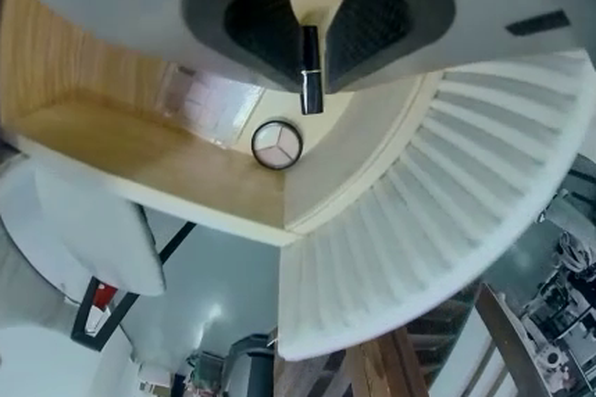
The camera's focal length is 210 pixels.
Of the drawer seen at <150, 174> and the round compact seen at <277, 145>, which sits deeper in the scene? the round compact
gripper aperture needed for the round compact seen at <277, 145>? 0.050 m
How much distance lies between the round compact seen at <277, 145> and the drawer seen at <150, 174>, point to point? 0.113 m
